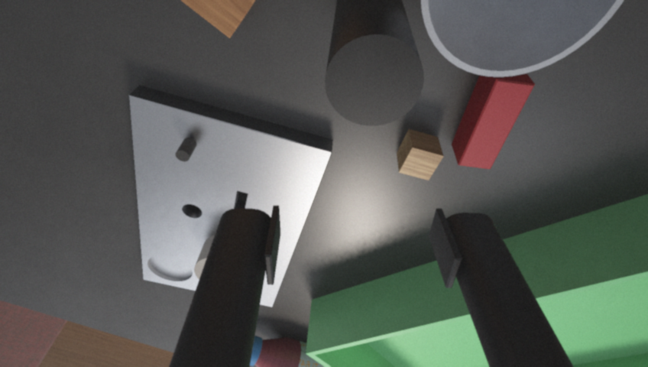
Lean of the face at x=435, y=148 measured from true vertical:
0°
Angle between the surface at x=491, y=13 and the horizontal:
38°
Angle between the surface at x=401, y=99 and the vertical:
90°
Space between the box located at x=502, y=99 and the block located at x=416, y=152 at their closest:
9 millimeters
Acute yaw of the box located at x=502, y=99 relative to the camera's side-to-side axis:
84°
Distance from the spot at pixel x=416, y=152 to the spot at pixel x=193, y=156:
143 millimeters
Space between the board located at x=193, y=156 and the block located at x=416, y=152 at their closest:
44 millimeters
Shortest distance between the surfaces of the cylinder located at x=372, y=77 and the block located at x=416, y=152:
62 millimeters
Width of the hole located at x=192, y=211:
15 millimeters
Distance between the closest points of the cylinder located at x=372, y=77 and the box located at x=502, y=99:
54 millimeters
